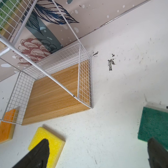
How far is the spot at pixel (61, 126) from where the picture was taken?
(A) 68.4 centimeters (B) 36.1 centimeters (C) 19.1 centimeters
(B)
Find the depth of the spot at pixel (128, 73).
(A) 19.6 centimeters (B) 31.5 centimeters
(B)
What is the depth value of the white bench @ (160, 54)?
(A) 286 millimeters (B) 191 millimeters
(A)
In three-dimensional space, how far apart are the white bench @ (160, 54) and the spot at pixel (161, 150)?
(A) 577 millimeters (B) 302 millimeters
(B)
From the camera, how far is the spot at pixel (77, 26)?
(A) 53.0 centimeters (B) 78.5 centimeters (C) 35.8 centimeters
(A)
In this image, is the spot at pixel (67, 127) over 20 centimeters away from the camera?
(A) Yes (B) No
(A)
